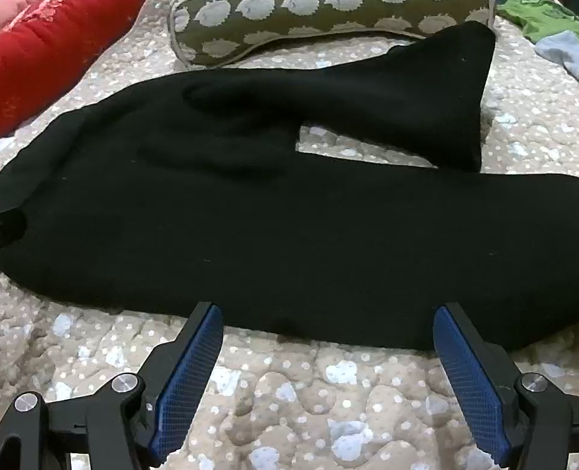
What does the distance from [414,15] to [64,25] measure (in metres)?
0.54

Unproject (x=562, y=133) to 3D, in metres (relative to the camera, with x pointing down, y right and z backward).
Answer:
(-0.075, 0.206, -0.215)

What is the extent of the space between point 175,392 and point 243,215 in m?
0.14

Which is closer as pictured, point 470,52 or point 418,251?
point 418,251

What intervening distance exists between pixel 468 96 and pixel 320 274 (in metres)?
0.14

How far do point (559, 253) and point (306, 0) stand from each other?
1.190 feet

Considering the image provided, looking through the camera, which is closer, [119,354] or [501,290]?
[501,290]

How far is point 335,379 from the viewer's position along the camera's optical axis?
0.481 feet

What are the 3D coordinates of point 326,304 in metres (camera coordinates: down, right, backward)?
(0.032, 0.016, -0.166)

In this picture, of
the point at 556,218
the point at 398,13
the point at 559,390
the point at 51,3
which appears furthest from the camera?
the point at 51,3

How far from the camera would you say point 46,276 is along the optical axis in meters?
0.21

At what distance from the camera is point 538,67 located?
301 millimetres

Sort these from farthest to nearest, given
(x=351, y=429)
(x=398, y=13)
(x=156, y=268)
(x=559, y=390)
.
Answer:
1. (x=398, y=13)
2. (x=156, y=268)
3. (x=351, y=429)
4. (x=559, y=390)

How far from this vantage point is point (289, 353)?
159 mm

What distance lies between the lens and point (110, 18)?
1.668ft

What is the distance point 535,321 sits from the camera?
0.432 ft

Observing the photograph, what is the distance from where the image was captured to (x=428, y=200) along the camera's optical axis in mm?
193

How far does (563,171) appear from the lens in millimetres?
191

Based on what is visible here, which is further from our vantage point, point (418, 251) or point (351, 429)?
point (418, 251)

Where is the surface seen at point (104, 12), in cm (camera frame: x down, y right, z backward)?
(-37.7, -33.3, -49.6)

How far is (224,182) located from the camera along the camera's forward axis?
235mm

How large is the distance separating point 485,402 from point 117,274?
19.5 centimetres

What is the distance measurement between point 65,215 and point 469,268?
27.0cm
